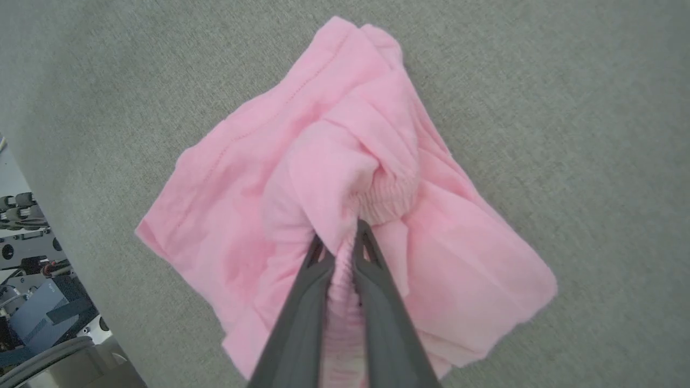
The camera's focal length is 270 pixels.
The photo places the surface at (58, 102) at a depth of 0.18m.
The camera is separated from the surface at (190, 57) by 0.16m.
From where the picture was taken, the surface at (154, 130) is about 0.17m away.
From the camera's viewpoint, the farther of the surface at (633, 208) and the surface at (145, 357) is the surface at (145, 357).
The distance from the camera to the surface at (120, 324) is 0.17m.
